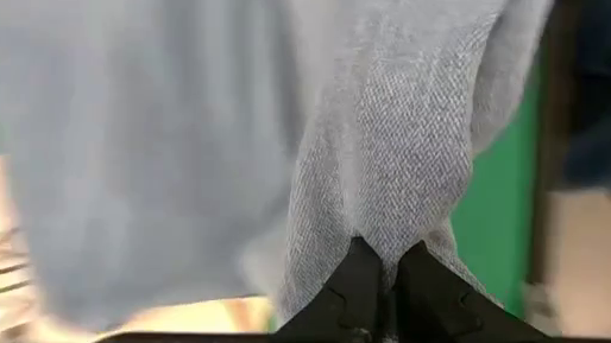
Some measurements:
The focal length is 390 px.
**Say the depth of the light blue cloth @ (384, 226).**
0.093 metres

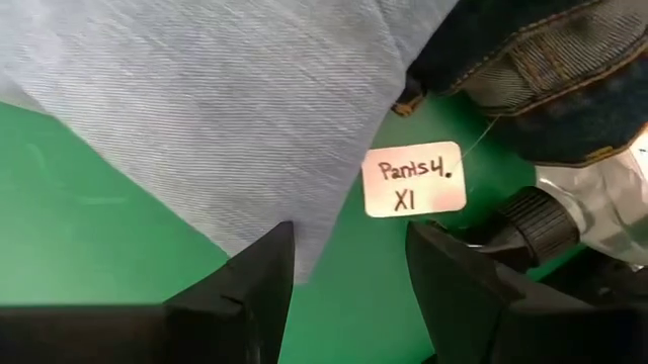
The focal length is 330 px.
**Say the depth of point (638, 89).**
0.115 metres

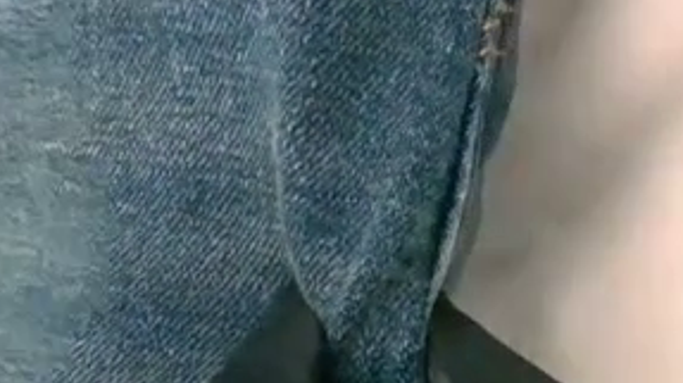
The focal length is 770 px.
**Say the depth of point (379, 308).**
0.089 metres

